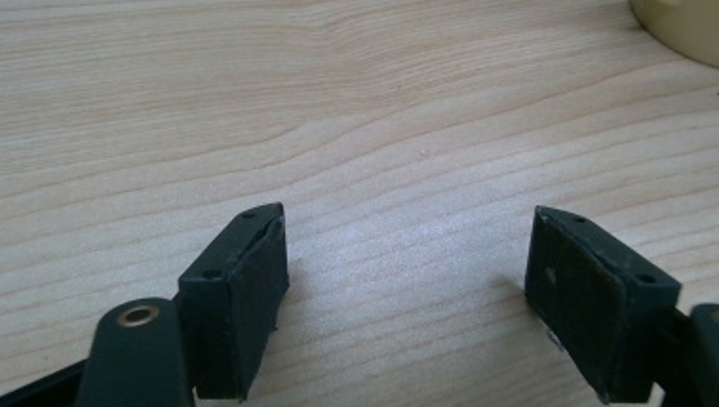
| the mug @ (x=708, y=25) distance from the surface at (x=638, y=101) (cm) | 3.7 |
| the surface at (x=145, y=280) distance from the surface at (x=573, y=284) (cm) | 10.0 |
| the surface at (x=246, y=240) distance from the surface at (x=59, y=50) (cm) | 13.3 |
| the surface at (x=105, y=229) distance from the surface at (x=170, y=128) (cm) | 3.7 |
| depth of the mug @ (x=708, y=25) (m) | 0.141 |
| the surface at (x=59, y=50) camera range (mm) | 151 |
